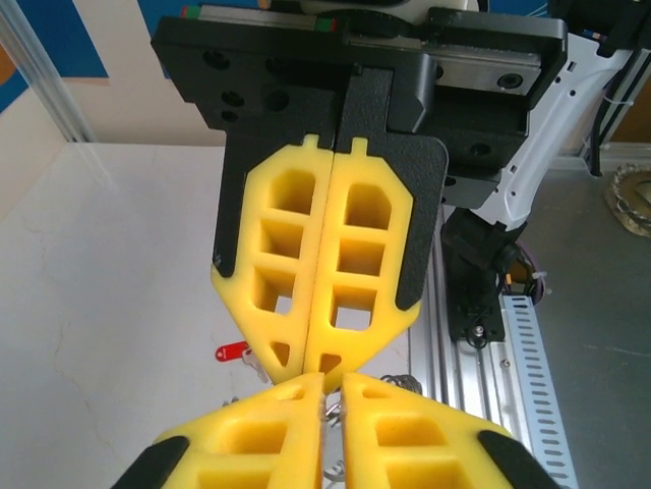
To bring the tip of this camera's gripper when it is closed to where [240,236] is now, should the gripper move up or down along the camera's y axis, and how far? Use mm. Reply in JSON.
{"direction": "up", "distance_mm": 37}

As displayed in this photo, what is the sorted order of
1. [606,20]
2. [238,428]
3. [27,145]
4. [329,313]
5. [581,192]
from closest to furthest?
[238,428] < [329,313] < [606,20] < [581,192] < [27,145]

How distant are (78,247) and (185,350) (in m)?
0.29

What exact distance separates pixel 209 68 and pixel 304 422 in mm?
87

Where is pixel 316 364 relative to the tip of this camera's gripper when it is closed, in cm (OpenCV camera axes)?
(-0.4, -0.7, 0.1)

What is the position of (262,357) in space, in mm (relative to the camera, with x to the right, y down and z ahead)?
(-15, 27, 96)

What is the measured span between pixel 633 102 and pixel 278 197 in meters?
0.78

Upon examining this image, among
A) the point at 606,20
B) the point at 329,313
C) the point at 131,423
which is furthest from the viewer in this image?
the point at 131,423

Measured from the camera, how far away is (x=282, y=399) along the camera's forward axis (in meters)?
0.08

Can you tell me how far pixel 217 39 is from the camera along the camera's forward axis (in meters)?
0.10

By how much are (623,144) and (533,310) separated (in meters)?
0.43

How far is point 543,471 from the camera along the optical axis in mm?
54

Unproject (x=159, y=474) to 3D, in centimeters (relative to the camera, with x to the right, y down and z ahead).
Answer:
(-2.3, 3.2, 5.5)

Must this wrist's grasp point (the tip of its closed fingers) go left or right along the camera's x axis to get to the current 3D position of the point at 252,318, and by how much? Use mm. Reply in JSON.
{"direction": "left", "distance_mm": 19}

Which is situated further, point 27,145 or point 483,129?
point 27,145

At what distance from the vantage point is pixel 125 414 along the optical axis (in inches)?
19.10

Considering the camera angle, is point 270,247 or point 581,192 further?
point 581,192

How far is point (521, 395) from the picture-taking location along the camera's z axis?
47.9 cm

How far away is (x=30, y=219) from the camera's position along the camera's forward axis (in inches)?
27.50

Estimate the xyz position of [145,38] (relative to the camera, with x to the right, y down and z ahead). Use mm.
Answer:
(-311, -355, 685)

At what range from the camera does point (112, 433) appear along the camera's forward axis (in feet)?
1.55

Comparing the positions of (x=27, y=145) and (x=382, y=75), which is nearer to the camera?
(x=382, y=75)

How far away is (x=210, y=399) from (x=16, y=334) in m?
0.31

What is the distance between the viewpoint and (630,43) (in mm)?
329

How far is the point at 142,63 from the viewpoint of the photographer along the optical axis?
72.2cm

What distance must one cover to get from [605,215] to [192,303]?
2.203ft

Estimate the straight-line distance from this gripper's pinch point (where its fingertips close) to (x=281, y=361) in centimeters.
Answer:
1.4
